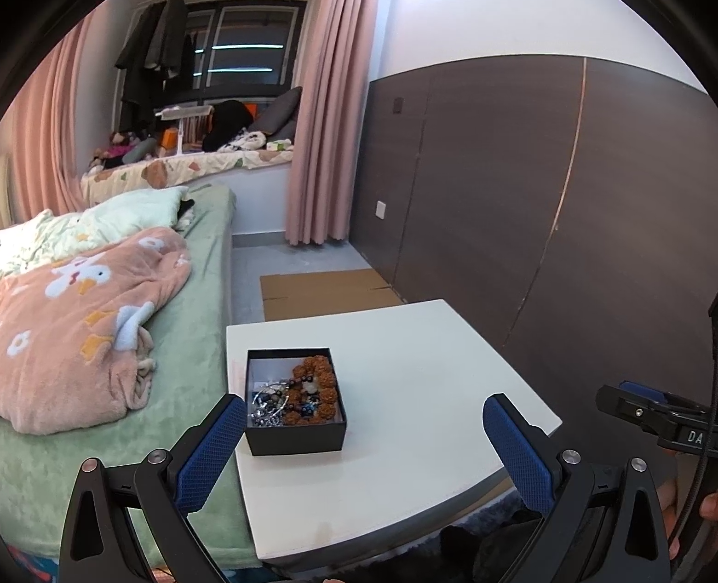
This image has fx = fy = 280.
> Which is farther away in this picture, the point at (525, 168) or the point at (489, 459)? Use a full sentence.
Between the point at (525, 168) and the point at (489, 459), the object deeper in the scene is the point at (525, 168).
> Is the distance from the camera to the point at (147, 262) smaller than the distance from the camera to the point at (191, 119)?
Yep.
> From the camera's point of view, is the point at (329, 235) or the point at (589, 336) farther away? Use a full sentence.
Of the point at (589, 336) and the point at (329, 235), the one sitting further away is the point at (329, 235).
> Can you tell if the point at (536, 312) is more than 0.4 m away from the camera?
Yep.
